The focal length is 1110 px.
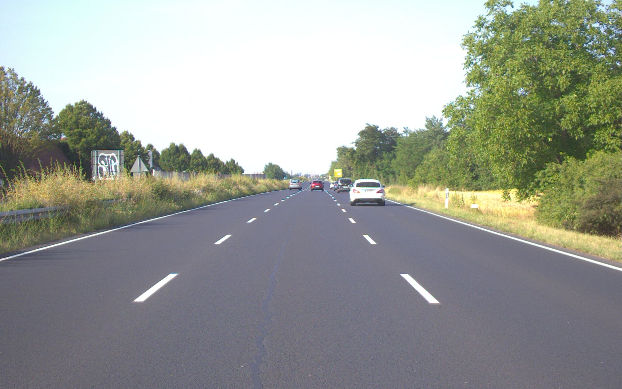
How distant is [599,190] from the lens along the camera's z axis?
108 ft

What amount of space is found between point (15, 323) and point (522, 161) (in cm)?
3126

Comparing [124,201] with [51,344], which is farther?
[124,201]

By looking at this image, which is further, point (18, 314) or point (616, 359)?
point (18, 314)

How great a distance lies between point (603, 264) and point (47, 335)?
1143cm

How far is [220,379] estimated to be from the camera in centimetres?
832

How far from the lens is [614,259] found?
20.1 metres

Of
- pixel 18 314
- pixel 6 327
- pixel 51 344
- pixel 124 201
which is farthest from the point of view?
pixel 124 201

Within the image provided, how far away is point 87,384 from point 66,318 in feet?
12.7

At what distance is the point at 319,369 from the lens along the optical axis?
28.5 ft

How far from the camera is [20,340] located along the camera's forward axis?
1016 cm

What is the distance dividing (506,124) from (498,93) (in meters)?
1.23

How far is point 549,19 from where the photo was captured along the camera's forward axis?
41971 millimetres

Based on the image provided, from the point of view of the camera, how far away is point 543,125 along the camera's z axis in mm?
40940

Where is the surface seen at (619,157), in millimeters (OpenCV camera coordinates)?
(9738, -1033, 34801)

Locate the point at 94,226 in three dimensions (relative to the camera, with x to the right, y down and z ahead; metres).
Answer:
(-5.92, 0.98, 30.59)

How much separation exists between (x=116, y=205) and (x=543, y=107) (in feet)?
53.9

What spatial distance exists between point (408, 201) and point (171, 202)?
20.4m

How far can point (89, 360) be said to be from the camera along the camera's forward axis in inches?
361

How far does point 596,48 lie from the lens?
141ft

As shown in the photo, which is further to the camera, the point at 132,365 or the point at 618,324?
the point at 618,324

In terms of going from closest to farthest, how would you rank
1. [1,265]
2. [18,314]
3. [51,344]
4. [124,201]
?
[51,344], [18,314], [1,265], [124,201]

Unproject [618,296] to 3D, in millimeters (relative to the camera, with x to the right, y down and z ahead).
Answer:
(3852, 1304, 13795)
